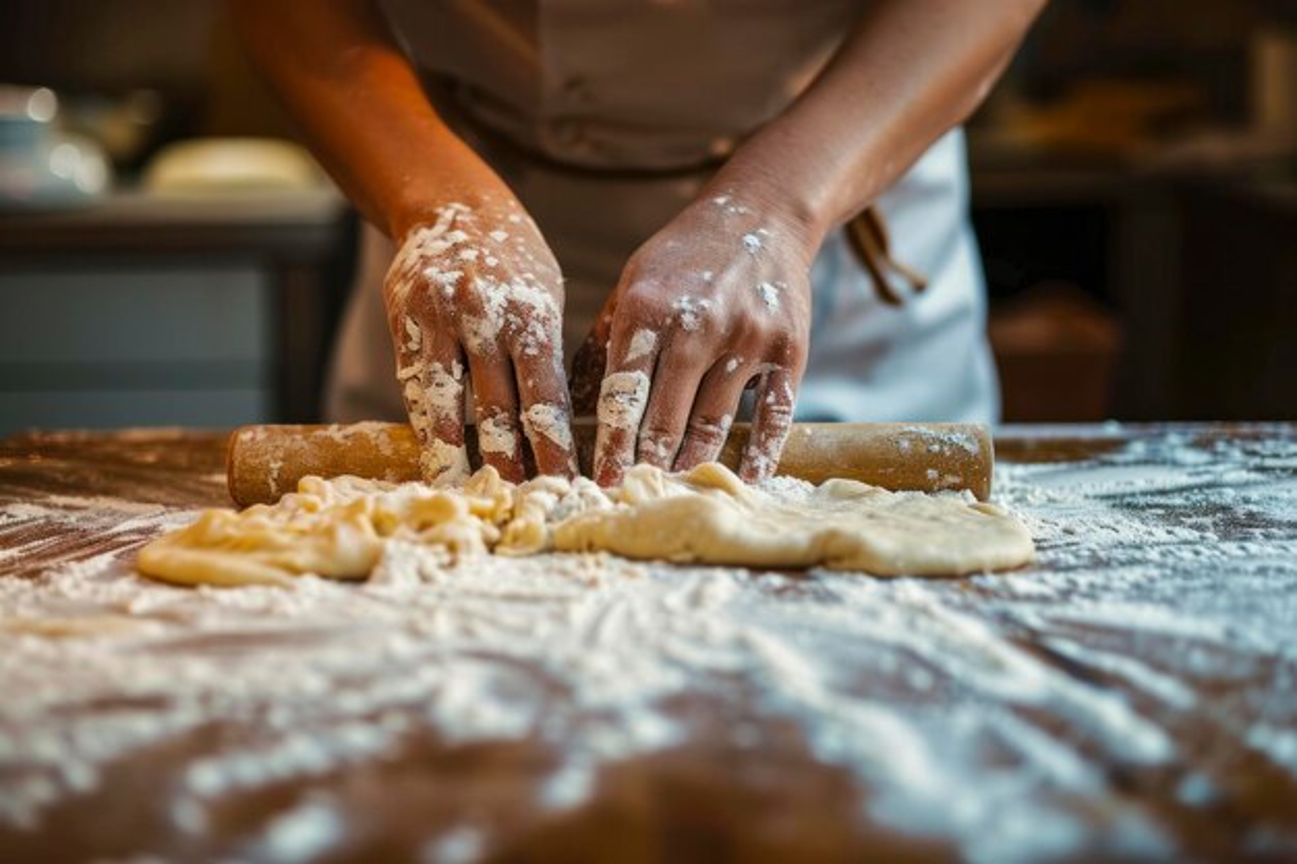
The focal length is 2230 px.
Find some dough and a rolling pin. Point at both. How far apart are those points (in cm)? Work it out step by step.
Dough: at (591, 525), depth ≈ 105.4 cm
Rolling pin: at (804, 452), depth ≈ 119.3 cm
Difference across the image ≈ 11.5 cm
Depth difference = 119.3 - 105.4 = 13.9 cm
Total distance = √(difference across the image² + depth difference²) = √(11.5² + 13.9²) = 18.0 cm
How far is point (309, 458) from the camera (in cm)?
119.2
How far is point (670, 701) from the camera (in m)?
0.865
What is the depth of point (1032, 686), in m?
0.878
